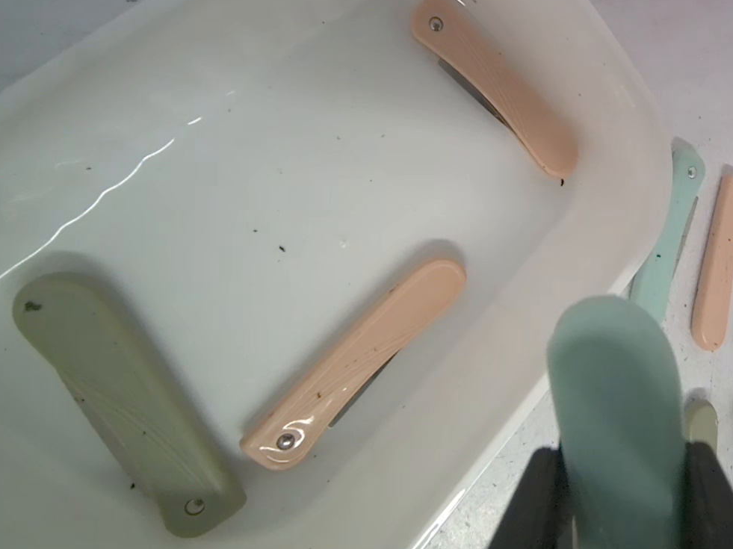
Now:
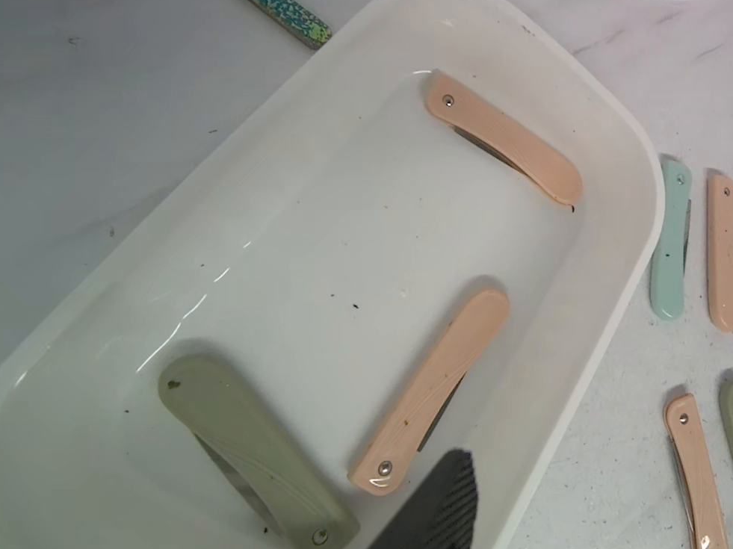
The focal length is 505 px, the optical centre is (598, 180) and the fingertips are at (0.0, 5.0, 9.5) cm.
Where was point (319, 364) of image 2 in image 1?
[226, 308]
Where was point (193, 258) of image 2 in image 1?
[79, 155]
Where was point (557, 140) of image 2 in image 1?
[558, 100]
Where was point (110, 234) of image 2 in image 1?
out of view
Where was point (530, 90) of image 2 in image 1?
[536, 33]
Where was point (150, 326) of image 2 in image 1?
[14, 229]
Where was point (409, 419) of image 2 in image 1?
[323, 391]
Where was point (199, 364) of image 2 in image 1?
[69, 287]
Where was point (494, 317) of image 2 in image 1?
[445, 292]
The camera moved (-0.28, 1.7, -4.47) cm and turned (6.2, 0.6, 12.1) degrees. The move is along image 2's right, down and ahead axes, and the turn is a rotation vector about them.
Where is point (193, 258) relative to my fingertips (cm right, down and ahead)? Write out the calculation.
In image 1: (79, 155)
Lens distortion: small
Without the rotation = (79, 155) rotated by (-6.2, -0.6, -12.1) degrees = (74, 322)
Disparity in x = 74 - 193 = -119 px
Pixels from centre = 74 - 598 = -524 px
Depth = (focal length · move right - pixels from centre · move ahead) / disparity = (505 · (-0.28) - (-524) · (-4.47)) / (-119) = (-141.4 - 2342.28) / (-119) = -2483.68 / (-119) = 20.9 cm
Right of the camera ≈ -16.9 cm
Down from the camera ≈ 3.0 cm
Offset = (right, down, depth) - fingertips = (-16.9, 3.0, 20.9) - (0.0, 5.0, 9.5) = (-16.9, -2.0, 11.4) cm
Between the fingers? no
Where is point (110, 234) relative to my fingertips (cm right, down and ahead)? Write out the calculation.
In image 1: out of view, so can't triangulate
Estimated depth ≈ 20.3 cm
Right of the camera ≈ -19.8 cm
Down from the camera ≈ 2.0 cm
Offset = (right, down, depth) - fingertips = (-19.8, 2.0, 20.3) - (0.0, 5.0, 9.5) = (-19.8, -3.0, 10.8) cm
Between the fingers? no
